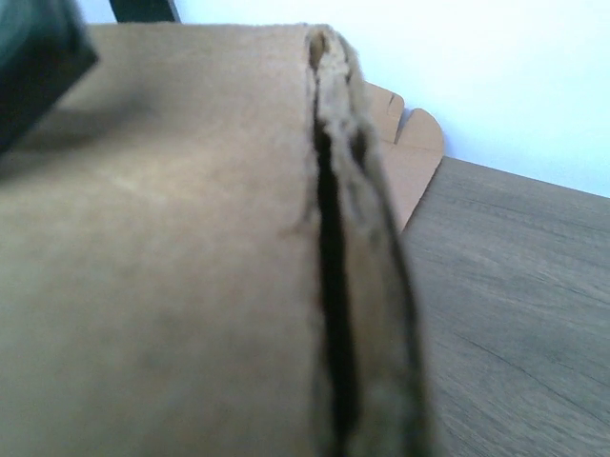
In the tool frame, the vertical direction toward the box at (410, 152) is down.
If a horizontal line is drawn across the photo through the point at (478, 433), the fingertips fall above it.
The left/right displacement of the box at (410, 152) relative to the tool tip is 12.0 cm right.
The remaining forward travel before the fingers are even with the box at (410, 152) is 36.5 cm.
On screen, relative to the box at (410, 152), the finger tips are lower.
